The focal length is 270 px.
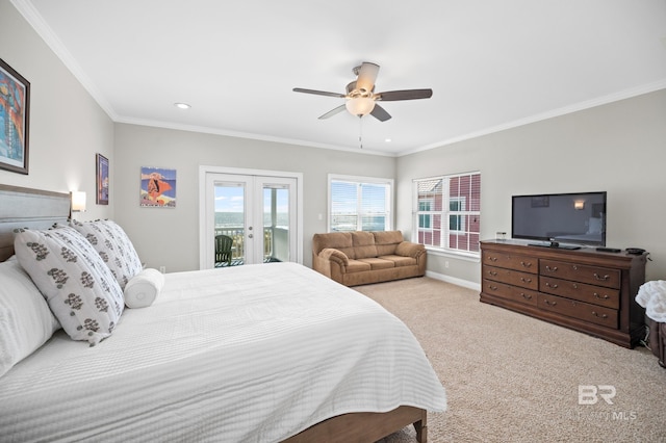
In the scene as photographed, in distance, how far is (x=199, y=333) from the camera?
129 cm

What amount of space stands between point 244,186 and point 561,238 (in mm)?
4753

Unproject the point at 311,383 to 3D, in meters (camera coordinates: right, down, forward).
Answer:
(-0.10, 0.75, 1.24)

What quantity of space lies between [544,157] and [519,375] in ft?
9.92

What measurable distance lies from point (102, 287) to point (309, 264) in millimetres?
4091

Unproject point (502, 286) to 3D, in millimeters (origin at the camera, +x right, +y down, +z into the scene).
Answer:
(2386, 918, 3787)

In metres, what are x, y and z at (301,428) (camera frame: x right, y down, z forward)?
(-0.14, 0.93, 1.20)

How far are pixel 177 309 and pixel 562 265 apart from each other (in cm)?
395

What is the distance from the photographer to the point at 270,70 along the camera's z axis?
2.60 m

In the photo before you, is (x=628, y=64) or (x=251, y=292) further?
(x=628, y=64)

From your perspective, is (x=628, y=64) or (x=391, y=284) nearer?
(x=628, y=64)

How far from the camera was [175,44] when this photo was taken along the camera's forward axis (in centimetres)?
221

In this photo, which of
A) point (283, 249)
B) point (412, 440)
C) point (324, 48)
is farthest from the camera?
point (283, 249)

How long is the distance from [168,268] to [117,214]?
1062 mm

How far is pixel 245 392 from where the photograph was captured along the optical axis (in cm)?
109

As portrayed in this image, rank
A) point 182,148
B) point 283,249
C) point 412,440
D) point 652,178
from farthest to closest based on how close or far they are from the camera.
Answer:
point 283,249, point 182,148, point 652,178, point 412,440

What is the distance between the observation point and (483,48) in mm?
2232

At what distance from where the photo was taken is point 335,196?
5.69m

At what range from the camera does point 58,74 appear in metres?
2.27

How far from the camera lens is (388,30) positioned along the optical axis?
202 centimetres

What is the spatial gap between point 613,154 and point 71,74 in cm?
580

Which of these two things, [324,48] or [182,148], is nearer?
[324,48]

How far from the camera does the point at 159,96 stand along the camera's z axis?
3.22 m
